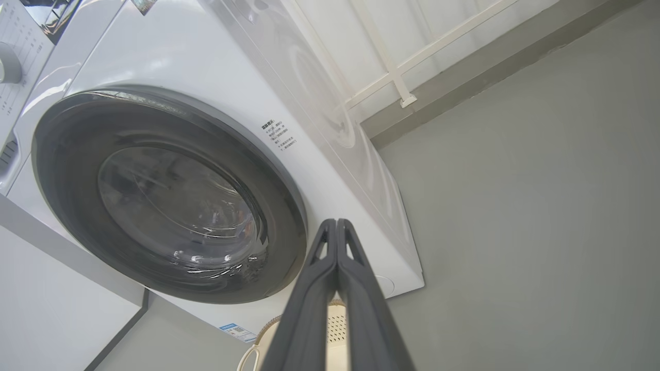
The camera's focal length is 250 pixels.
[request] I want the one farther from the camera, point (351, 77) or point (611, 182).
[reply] Point (351, 77) is deeper.
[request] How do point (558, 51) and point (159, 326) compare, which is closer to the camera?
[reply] Point (558, 51), I think.
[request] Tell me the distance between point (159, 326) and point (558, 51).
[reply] Somewhere around 217.8 cm.
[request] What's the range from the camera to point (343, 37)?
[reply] The camera is 109.6 cm from point (343, 37).
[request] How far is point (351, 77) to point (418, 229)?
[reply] My estimate is 83.4 cm.
